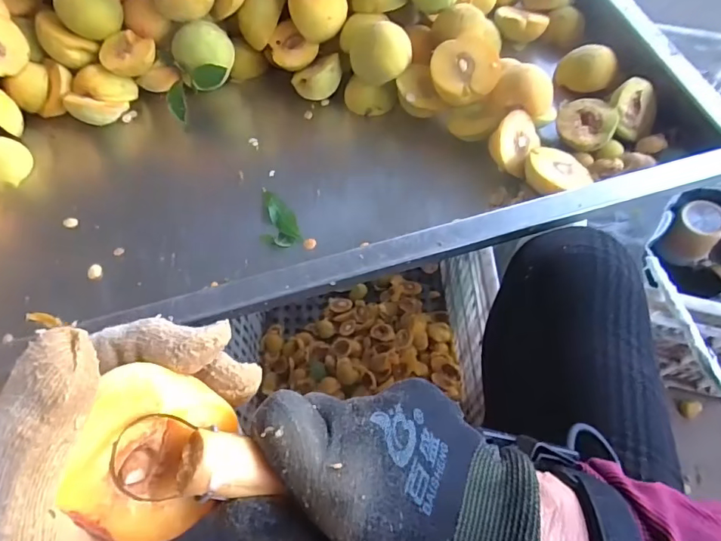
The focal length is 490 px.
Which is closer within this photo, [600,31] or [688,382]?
[600,31]

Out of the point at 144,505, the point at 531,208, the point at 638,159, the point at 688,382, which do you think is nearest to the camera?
the point at 144,505

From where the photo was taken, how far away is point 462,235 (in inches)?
16.61

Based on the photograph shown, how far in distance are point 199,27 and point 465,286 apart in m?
0.466

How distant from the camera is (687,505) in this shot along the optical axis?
0.724ft

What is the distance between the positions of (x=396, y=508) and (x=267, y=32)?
530 millimetres

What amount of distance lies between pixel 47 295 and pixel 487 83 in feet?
1.576

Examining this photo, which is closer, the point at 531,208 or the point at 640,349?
the point at 640,349

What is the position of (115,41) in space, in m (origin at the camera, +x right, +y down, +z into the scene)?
(-0.272, -0.254, 0.541)

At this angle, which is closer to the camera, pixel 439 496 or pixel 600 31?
pixel 439 496

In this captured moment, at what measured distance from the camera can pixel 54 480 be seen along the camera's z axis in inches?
5.85

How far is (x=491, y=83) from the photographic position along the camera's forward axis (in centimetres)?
50.2

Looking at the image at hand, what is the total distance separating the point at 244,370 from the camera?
0.201 meters

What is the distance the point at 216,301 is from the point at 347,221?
0.165m

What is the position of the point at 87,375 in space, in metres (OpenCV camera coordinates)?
(-0.086, 0.033, 0.154)

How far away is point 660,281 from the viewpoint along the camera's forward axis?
1.986 feet

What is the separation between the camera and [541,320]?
1.286ft

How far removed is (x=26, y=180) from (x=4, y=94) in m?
0.100

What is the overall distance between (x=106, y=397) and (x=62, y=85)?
0.516 m

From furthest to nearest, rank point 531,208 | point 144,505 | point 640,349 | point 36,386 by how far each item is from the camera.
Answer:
point 531,208, point 640,349, point 144,505, point 36,386

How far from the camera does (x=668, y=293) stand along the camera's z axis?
59.1 centimetres

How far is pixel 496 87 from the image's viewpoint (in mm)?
503

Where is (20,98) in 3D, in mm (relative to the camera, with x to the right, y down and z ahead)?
(-380, -192, 543)
